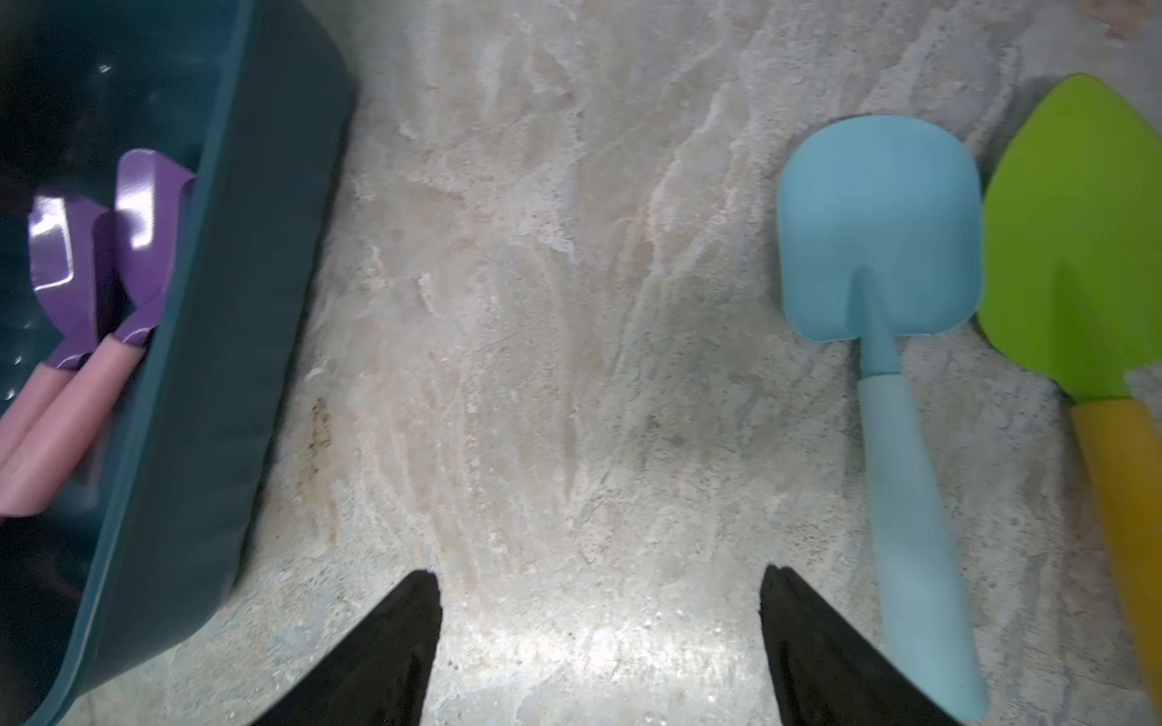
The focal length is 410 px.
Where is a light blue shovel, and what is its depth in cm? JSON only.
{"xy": [881, 183], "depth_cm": 16.9}
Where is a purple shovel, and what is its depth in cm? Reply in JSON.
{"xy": [151, 179], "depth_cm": 22.2}
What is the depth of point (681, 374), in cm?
18.2
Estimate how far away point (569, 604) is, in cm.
18.1
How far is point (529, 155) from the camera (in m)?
0.209
